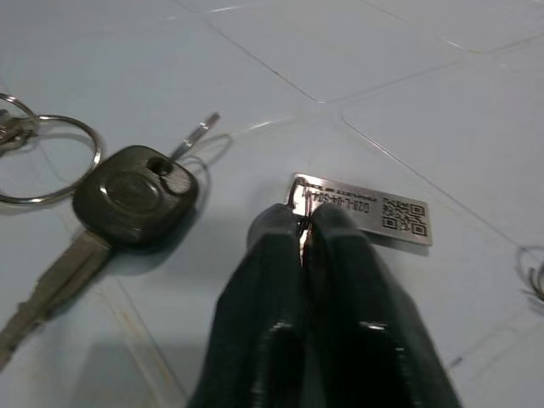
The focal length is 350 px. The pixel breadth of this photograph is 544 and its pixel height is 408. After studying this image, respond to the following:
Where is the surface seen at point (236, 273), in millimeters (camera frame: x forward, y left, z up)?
(83, 8, -18)

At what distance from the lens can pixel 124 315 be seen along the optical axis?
0.302 feet

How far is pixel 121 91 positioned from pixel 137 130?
0.097ft

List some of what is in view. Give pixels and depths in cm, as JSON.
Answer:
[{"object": "small silver metal tag", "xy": [361, 207], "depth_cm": 11.7}]

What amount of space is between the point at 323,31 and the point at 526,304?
173mm

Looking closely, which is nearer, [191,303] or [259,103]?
[191,303]

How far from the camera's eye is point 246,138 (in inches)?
5.43

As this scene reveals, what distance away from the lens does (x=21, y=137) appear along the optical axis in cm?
13.1

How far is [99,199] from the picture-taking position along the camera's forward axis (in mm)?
101

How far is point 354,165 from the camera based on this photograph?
13.2cm

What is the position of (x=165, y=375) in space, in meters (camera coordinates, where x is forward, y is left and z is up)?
(0.084, 0.026, -0.042)

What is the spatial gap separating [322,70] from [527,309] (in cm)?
13.3

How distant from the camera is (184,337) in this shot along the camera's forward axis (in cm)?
8.9

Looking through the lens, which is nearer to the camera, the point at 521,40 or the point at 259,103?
the point at 259,103

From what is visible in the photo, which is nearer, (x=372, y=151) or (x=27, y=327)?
(x=27, y=327)

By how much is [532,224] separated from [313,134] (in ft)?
0.277

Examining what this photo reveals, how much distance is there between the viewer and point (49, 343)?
8.6cm

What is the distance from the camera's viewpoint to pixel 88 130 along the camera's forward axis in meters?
0.134
